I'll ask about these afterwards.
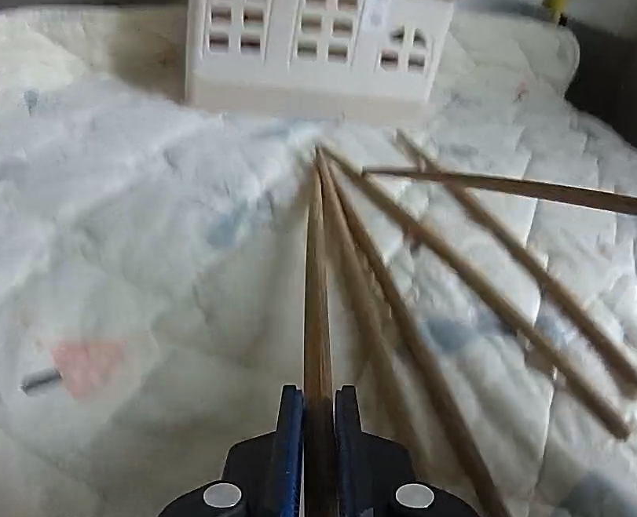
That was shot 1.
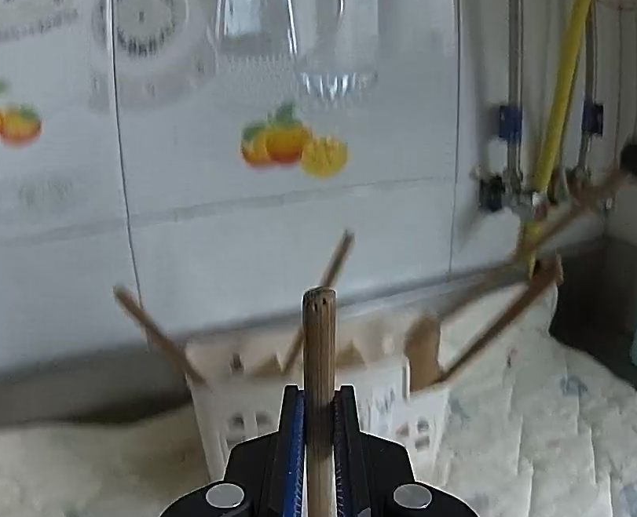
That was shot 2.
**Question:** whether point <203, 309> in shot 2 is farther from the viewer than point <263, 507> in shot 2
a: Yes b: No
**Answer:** a

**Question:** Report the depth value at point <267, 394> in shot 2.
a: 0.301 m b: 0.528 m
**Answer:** a

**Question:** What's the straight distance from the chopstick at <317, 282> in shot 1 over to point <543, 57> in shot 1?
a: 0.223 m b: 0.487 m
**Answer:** b

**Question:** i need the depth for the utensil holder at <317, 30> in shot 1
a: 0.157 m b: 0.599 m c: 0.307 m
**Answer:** c

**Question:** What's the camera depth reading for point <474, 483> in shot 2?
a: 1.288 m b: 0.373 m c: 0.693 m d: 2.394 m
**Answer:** b

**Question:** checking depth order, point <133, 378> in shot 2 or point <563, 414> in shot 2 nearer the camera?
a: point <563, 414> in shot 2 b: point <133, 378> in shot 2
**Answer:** b

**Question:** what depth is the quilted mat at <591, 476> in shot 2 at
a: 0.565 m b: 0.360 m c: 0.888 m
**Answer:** b

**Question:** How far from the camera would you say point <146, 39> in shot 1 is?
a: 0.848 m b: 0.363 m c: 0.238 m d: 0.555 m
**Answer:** b

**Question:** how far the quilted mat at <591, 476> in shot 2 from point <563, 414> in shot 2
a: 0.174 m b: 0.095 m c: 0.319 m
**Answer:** b

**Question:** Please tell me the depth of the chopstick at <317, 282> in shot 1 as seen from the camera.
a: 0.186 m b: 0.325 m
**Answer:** a

